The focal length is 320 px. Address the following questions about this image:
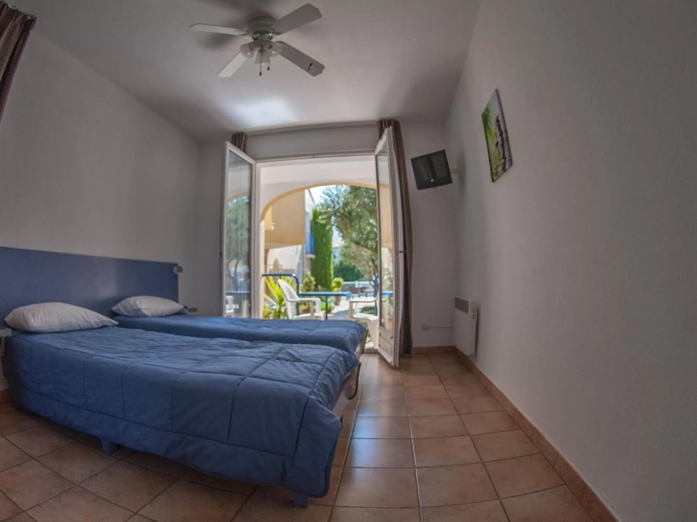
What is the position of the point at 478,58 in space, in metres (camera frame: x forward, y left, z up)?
(2.50, -0.99, 1.55)

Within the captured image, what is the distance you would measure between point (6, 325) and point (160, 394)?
1.68m

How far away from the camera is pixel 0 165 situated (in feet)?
6.92

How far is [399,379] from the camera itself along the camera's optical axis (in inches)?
112

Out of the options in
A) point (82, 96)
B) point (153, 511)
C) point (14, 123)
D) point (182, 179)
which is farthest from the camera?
point (182, 179)

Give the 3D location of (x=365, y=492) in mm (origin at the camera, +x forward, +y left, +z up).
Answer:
(1320, -67, -952)

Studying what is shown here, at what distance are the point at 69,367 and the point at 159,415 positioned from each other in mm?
738

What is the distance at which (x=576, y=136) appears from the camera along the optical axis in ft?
4.47

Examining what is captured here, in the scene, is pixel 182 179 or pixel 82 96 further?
pixel 182 179

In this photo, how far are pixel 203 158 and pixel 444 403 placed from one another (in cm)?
411

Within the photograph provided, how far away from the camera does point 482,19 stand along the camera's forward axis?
2.31m

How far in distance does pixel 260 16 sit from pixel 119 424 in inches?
104

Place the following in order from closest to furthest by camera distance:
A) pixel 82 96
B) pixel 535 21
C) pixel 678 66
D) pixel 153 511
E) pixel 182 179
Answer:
pixel 678 66 < pixel 153 511 < pixel 535 21 < pixel 82 96 < pixel 182 179

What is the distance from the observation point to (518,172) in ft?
6.44

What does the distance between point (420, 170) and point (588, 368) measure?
257 cm

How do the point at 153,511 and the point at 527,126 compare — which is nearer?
the point at 153,511

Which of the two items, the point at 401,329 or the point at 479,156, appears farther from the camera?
the point at 401,329

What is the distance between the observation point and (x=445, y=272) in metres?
3.81

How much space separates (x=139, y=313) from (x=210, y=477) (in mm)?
2020

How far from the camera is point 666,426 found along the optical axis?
36.3 inches

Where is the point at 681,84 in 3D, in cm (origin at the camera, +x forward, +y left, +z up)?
(87, -86, 46)

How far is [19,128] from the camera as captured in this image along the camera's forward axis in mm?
2214

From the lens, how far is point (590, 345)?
50.4 inches
